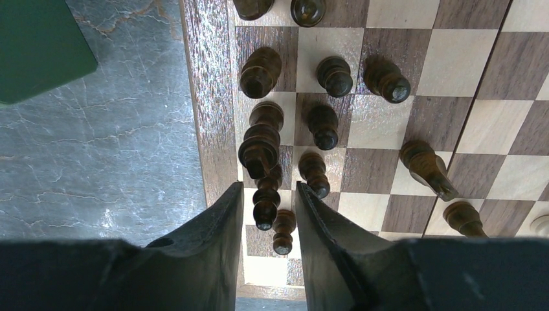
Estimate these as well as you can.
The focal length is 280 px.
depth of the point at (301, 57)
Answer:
13.4 cm or so.
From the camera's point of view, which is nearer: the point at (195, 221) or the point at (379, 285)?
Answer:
The point at (379, 285).
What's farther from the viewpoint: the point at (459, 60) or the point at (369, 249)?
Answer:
The point at (459, 60) is the farther one.
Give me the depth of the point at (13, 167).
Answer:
20.9 cm.
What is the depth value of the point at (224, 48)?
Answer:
Somewhere near 13.4 cm.
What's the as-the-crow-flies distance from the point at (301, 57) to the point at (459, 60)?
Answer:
Looks like 7.4 cm.
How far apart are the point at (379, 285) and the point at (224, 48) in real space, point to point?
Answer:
Around 12.2 cm.
